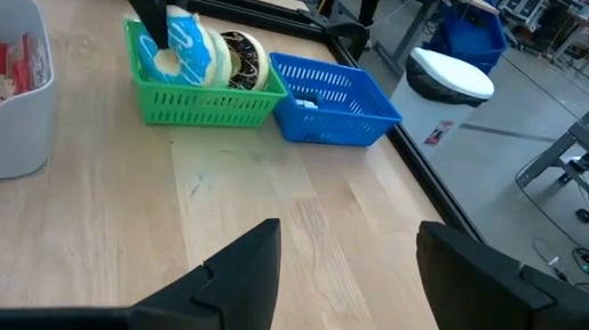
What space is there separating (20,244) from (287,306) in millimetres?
187

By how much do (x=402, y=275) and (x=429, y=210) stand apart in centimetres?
12.0

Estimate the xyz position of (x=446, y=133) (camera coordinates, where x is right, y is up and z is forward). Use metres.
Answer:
(0.763, 0.160, 1.816)

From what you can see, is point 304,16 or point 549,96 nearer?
point 304,16

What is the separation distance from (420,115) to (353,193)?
1412 mm

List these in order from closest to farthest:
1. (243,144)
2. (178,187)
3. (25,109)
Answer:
1. (25,109)
2. (178,187)
3. (243,144)

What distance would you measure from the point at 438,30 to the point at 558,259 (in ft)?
6.477

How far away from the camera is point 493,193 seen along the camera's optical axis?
7.358 ft

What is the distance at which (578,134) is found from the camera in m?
2.152

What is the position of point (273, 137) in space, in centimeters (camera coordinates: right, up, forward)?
(-2.3, 3.2, 43.1)

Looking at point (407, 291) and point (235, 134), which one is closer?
point (407, 291)

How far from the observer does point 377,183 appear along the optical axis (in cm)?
44.1

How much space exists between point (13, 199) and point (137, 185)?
0.083m

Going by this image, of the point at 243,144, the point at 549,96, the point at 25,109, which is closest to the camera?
the point at 25,109

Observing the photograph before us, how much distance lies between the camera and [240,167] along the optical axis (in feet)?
1.236

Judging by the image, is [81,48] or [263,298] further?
[81,48]

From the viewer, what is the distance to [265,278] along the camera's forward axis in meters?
0.085

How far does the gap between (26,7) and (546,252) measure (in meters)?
2.414

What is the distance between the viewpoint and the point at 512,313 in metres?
0.061

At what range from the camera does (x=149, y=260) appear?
272 mm

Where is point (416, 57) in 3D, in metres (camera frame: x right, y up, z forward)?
(0.553, 0.484, 1.645)

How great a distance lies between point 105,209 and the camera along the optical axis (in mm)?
289

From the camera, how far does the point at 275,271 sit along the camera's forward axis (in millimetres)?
95
